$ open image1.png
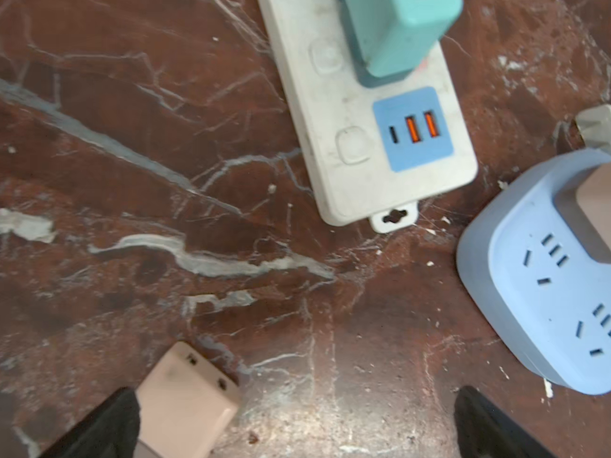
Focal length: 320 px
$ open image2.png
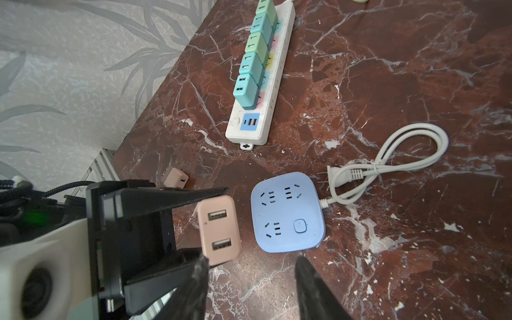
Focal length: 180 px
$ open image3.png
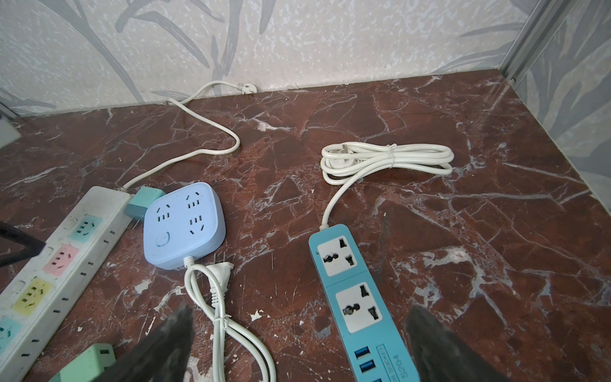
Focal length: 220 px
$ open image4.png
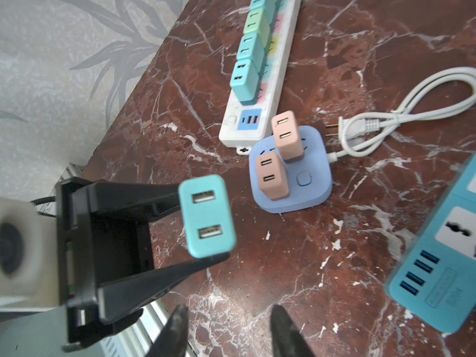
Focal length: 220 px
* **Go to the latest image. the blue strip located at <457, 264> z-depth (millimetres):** 180
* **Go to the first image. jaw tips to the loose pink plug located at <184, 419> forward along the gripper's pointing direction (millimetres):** 28
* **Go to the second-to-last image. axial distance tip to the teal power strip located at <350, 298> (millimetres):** 83
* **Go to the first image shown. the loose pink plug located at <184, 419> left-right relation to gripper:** left
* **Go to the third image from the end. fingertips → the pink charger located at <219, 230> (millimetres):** 34
